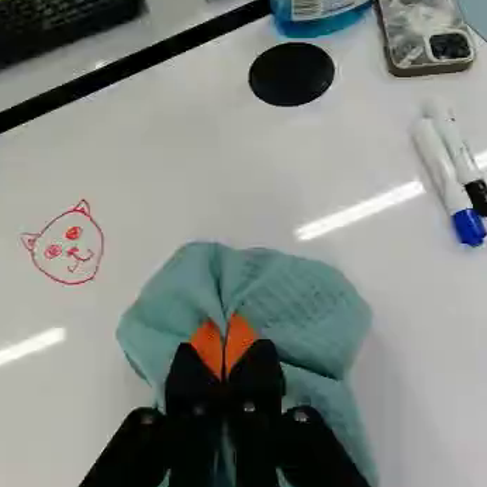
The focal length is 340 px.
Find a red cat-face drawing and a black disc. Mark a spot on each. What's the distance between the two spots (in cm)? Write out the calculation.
Red cat-face drawing: at (65, 252), depth: about 32.9 cm
Black disc: at (290, 73), depth: about 35.9 cm
Difference across the image: about 29.8 cm
Depth difference = 35.9 - 32.9 = 3.0 cm
Total distance = sqrt(difference across the image^2 + depth difference^2) = sqrt(29.8^2 + 3.0^2) = 30.0 cm
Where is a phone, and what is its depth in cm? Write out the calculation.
Pixel: (428, 41)
Edges: (382, 25), (460, 10)
Size in the image = sqrt((460 - 382)^2 + (25 - 10)^2) = 79 px
True size: about 8.1 cm
Depth = focal length * true size / size in the image = 340 * 8.1 / 79 = 34.9 cm
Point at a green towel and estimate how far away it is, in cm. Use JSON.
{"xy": [297, 301], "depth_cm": 18.7}
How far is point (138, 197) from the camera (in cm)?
33.8
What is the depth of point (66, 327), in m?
0.302
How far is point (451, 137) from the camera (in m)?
0.290
